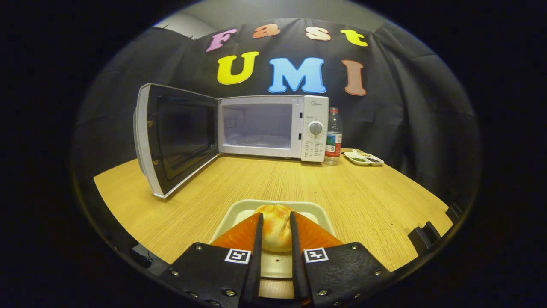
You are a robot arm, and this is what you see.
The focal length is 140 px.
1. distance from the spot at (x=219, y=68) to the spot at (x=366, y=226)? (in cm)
113.6 cm
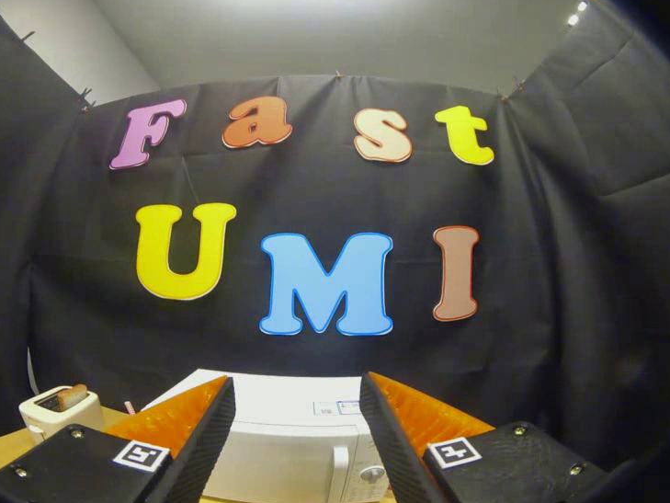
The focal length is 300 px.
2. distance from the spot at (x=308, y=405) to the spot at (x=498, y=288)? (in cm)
64.4 cm
